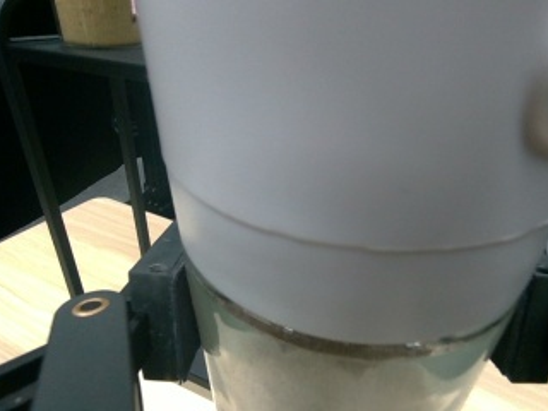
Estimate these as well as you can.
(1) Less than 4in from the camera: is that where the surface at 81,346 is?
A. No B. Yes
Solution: B. Yes
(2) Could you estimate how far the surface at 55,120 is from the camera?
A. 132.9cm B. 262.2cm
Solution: A. 132.9cm
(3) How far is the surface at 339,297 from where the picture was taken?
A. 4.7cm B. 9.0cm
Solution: A. 4.7cm
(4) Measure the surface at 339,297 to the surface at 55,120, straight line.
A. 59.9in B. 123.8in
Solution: A. 59.9in
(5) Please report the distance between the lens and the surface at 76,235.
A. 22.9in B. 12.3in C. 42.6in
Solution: A. 22.9in
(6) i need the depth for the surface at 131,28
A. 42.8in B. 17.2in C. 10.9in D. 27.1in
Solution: C. 10.9in
